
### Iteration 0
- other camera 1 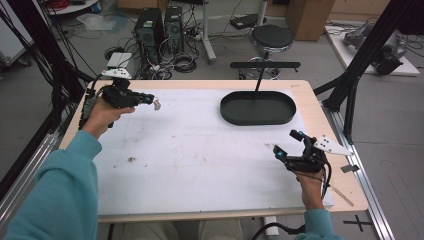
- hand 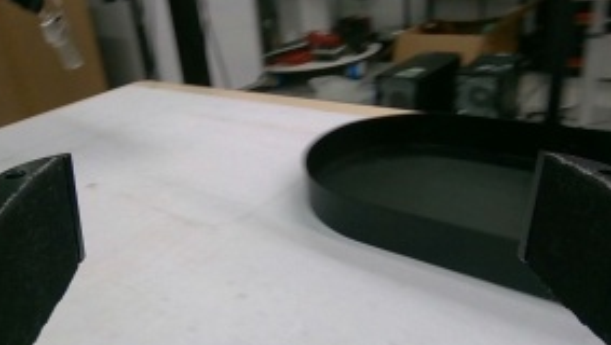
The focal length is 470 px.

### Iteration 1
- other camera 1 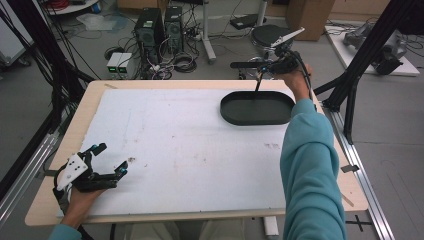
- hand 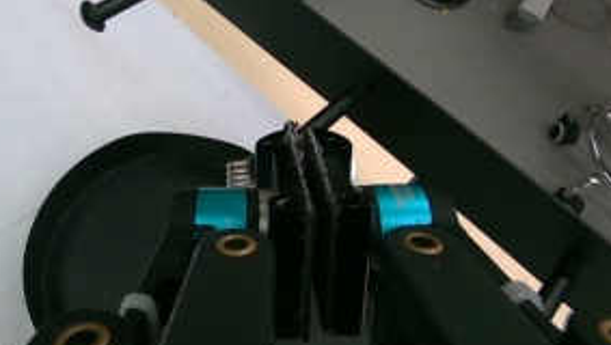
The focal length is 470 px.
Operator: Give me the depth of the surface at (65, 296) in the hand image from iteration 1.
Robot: Approximately 0.8 feet.
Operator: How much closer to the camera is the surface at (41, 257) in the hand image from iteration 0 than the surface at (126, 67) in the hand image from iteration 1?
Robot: 0.8 feet.
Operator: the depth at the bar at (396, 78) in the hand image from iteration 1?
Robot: Approximately 0.4 feet.
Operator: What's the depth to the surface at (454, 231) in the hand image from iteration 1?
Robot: Approximately 0.3 feet.
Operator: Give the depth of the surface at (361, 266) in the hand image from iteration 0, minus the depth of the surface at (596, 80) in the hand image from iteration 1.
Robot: -3.4 feet.
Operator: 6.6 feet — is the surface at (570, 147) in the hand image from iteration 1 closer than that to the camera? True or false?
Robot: True.
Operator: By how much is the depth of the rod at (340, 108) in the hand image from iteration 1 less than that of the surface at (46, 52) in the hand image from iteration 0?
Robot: 5.9 feet.
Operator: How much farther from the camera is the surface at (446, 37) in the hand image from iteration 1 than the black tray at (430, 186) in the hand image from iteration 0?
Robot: 3.1 feet.
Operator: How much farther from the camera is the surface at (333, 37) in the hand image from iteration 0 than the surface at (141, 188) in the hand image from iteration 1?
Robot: 9.1 feet.
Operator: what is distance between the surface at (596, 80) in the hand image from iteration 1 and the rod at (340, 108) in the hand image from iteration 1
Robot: Approximately 4.7 feet.
